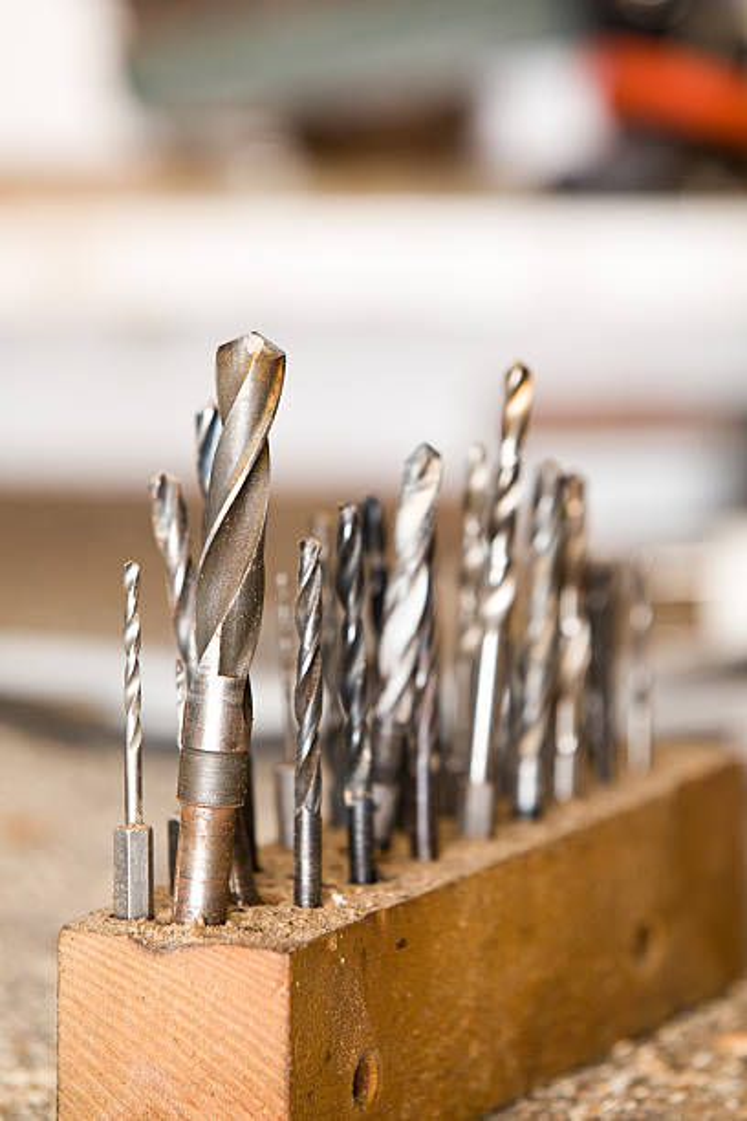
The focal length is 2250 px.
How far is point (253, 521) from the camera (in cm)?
38.5
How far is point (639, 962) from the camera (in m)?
0.489
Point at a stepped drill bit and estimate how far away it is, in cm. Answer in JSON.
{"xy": [224, 636], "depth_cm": 38.4}
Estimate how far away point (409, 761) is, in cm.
44.7
